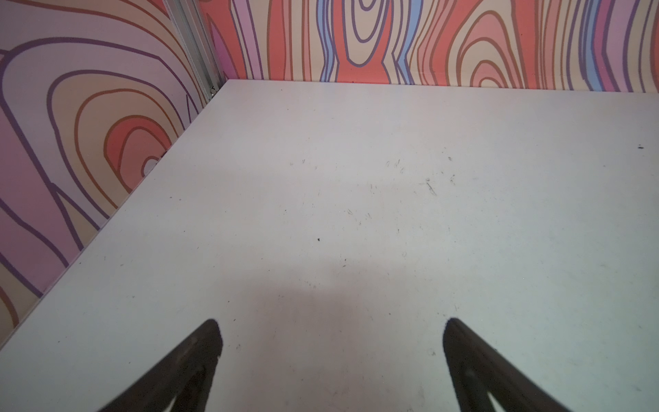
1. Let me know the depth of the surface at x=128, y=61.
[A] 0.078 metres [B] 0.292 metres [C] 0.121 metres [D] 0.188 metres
B
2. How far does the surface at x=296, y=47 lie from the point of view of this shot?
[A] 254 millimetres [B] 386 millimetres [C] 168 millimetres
B
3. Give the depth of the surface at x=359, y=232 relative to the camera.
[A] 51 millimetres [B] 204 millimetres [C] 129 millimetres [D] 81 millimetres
B
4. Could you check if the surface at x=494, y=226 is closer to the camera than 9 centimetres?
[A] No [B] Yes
A
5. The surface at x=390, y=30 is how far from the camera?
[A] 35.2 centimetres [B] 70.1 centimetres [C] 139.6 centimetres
A
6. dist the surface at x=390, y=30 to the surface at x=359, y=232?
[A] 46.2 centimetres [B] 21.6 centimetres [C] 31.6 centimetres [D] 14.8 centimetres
C
